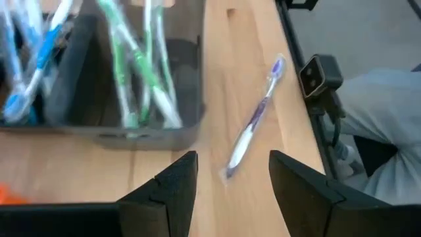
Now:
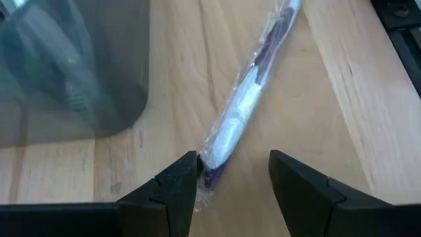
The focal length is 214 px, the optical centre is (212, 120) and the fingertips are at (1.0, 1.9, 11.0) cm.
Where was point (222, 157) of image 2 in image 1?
[237, 162]
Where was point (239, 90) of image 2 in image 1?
[244, 132]
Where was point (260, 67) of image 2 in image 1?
[253, 124]
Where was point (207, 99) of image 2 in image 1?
[226, 139]
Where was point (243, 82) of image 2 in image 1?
[246, 129]
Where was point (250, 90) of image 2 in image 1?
[248, 134]
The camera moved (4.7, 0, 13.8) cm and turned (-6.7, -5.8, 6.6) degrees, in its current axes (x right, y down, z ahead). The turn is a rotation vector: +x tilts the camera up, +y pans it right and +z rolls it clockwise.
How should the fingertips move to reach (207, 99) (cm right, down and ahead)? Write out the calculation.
Match in image 1: (226, 139)
Lens distortion: small
Corrected for the turn = (226, 139) rotated by (6.7, 5.8, -6.6) degrees = (249, 111)
Shift in x = 249 - 207 = 42 px
Pixels from centre = 249 - 212 = 37 px
Depth = (focal length · move right - pixels from centre · move ahead) / shift = (214 · 4.7 - 37 · 13.8) / 42 = (1005.8 - 510.6) / 42 = 495.2 / 42 = 11.8 cm
Right of the camera = (x - centre x) · depth / focal length = (207 - 212) · 11.8 / 214 = -0.3 cm
Down from the camera = (y - centre y) · depth / focal length = (99 - 120) · 11.8 / 214 = -1.2 cm
From the fingertips = (right, down, depth) - fingertips = (-0.3, -1.2, 11.8) - (1.0, 1.9, 11.0) = (-1.3, -3.1, 0.8) cm
Would the fingertips close on that exact spot? no
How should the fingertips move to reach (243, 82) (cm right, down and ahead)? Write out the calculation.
Match in image 1: (246, 129)
Lens distortion: small, but the point shifts too little to triangulate reliably
Depth by eye ≈ 12.0 cm
Right of the camera = (x - centre x) · depth / focal length = (243 - 212) · 12.0 / 214 = 1.7 cm
Down from the camera = (y - centre y) · depth / focal length = (82 - 120) · 12.0 / 214 = -2.1 cm
From the fingertips = (right, down, depth) - fingertips = (1.7, -2.1, 12.0) - (1.0, 1.9, 11.0) = (0.7, -4.0, 1.0) cm
Would the fingertips close on that exact spot? no
